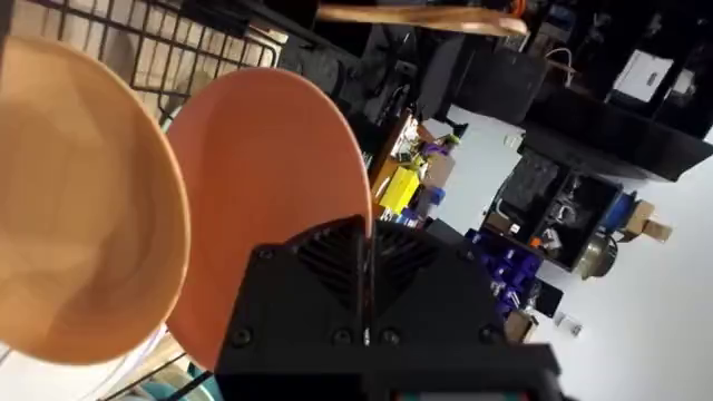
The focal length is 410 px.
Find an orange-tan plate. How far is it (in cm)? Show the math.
Position in the image: (77, 212)
Opposite edges: (95, 60), (95, 363)
Span in the image = 363 - 60 = 303 px
True span ≈ 16.1 cm
Distance = focal length · true span / span in the image = 410 · 16.1 / 303 = 21.8 cm
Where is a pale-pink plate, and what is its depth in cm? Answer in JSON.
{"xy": [279, 191], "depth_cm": 21.9}
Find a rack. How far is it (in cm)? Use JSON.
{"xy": [167, 45], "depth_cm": 34.2}
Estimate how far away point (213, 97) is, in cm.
21.6
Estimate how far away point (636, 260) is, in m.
4.245
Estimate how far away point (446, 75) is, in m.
3.300
